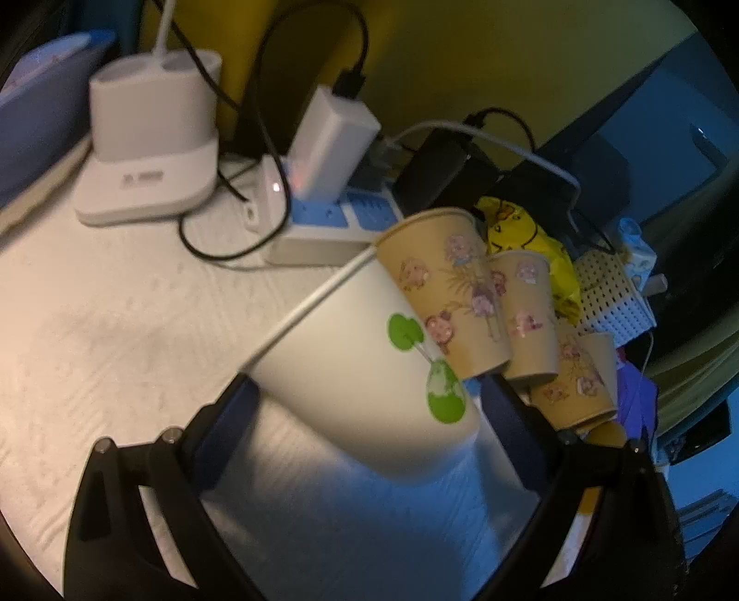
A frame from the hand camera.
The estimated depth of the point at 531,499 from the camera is 146 millimeters.
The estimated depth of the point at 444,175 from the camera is 157 millimeters.
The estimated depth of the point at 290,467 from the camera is 104 millimeters.
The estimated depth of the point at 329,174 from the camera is 137 millimeters.
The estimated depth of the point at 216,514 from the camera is 78 millimeters.
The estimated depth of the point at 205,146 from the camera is 146 millimeters.
